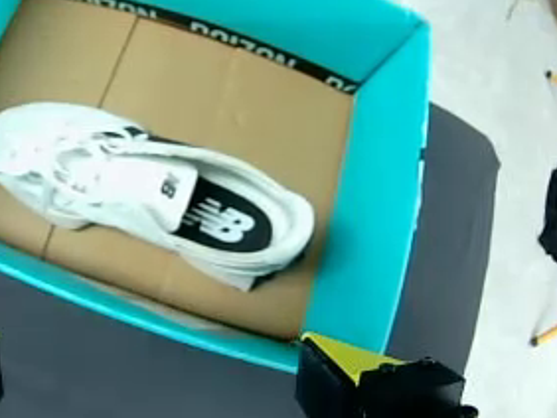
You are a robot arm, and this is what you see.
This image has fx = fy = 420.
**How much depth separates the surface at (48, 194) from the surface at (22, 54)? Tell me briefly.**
By about 72 mm.

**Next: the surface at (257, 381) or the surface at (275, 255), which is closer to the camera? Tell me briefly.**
The surface at (275, 255) is closer to the camera.

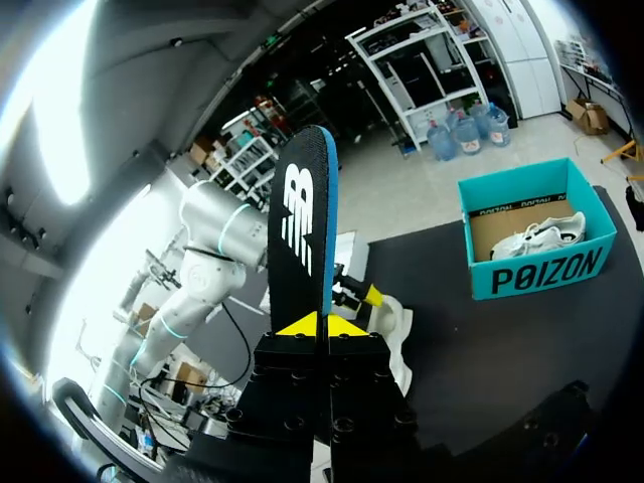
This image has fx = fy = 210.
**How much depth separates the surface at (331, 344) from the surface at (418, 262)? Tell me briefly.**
By about 523 mm.

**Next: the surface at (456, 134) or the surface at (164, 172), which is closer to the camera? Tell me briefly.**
The surface at (456, 134) is closer to the camera.

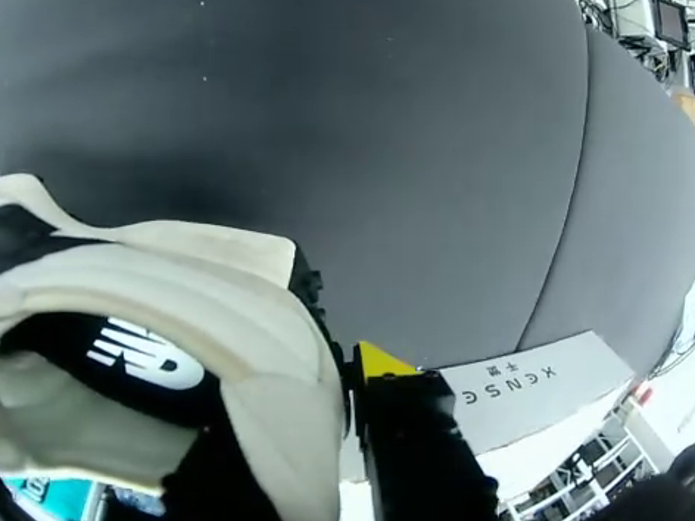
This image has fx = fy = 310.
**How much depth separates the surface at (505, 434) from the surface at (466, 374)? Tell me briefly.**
By about 66 mm.

